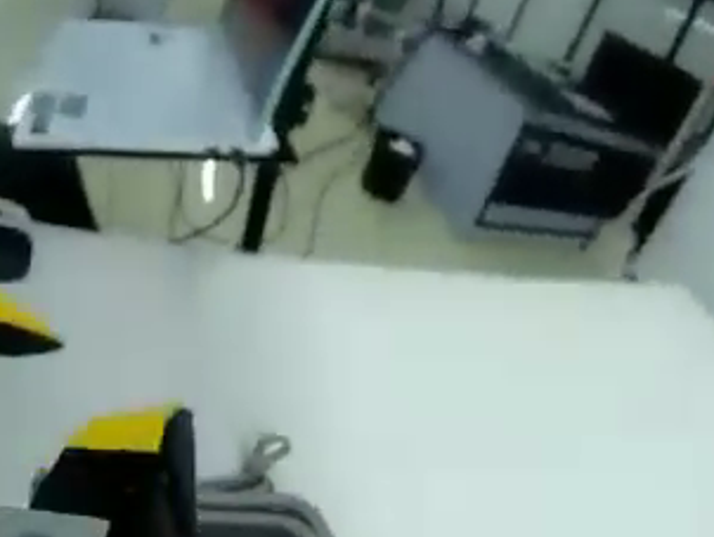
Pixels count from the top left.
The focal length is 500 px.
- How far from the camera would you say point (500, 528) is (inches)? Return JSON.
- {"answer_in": 14.5}
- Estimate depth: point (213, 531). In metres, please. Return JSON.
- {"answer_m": 0.280}
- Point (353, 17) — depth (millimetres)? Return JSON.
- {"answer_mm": 3281}
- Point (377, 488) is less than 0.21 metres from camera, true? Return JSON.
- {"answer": false}
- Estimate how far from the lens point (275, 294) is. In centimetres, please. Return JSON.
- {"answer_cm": 52.3}
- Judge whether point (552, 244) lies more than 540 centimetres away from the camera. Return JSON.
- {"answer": false}
